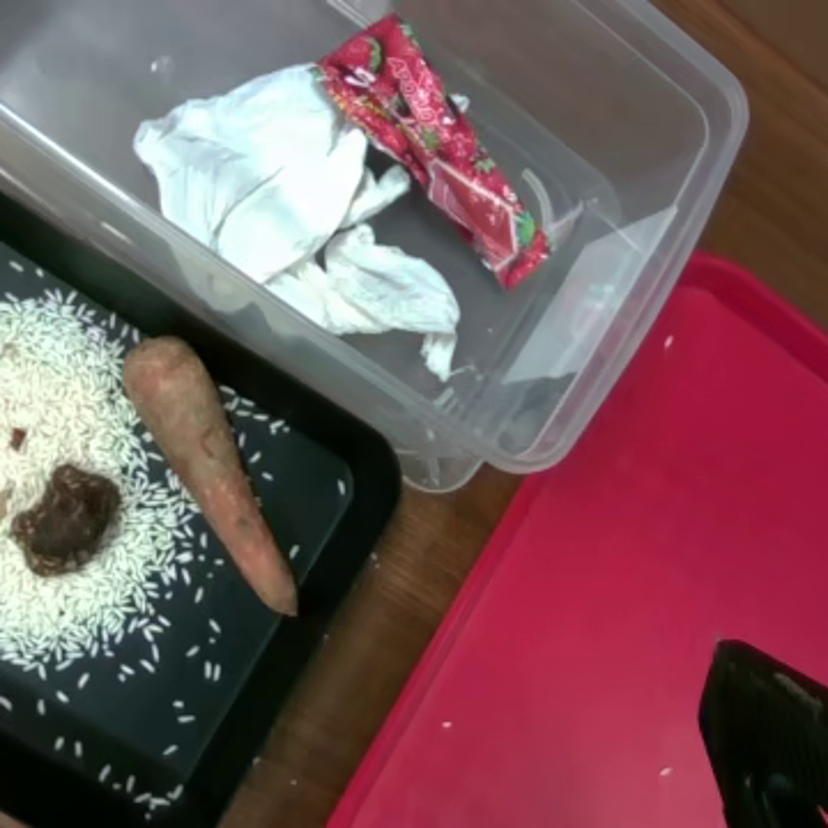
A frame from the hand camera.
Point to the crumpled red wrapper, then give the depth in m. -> (x=442, y=141), 0.339m
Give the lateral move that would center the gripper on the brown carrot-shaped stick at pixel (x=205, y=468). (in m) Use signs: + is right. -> -0.056
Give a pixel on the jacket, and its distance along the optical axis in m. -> No jacket in view.
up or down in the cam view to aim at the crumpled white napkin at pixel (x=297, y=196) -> up
